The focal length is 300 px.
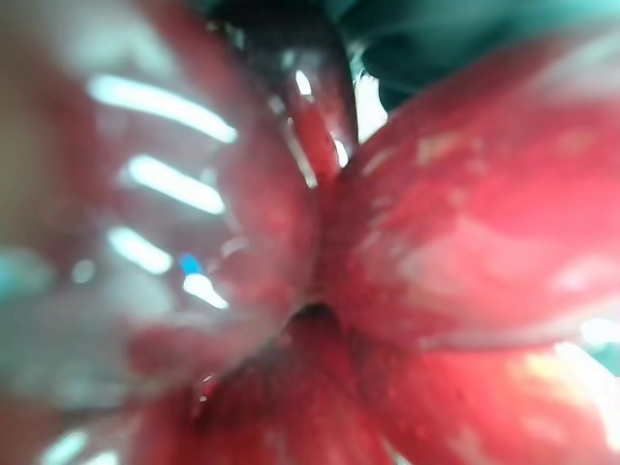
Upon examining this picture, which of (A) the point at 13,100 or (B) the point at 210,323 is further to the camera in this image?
(B) the point at 210,323

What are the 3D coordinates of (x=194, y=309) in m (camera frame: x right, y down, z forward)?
(-0.024, 0.012, 0.059)

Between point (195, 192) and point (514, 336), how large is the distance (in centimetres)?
6.0

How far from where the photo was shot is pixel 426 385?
5.7 centimetres

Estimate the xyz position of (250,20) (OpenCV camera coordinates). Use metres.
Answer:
(-0.013, -0.044, 0.058)

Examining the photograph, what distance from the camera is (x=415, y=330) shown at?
2.38 inches

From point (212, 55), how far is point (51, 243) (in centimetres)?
4.0

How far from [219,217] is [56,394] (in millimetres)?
37

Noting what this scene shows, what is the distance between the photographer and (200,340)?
0.201 ft

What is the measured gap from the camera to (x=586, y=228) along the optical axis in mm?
44

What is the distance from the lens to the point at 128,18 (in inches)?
1.67

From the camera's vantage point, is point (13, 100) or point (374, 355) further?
point (374, 355)

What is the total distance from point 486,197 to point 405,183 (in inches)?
0.51

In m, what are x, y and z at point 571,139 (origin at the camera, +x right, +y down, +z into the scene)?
(0.036, -0.016, 0.043)

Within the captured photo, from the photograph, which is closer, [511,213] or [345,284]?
[511,213]

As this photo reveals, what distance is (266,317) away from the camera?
7.2 centimetres

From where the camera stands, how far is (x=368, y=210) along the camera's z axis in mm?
62

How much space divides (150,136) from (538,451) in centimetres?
8.0

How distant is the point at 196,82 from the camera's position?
0.166ft

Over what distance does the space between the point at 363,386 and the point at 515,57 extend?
0.06 meters

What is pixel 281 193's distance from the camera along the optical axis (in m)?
0.06
